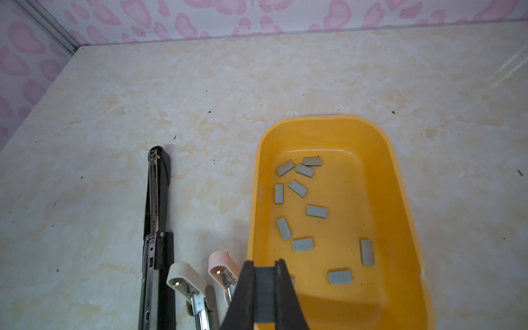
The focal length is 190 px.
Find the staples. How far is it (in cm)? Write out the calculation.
Pixel: (316, 212)
Edge pixels: (307, 210), (327, 213)
Size in the image = √((327 − 307)² + (213 − 210)²) = 20 px
True size ≈ 2.8 cm
Depth = focal length × true size ÷ size in the image = 190 × 2.8 ÷ 20 = 26.6 cm
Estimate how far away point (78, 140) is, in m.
0.393
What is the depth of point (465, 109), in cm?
29.2
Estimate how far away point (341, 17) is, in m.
0.418
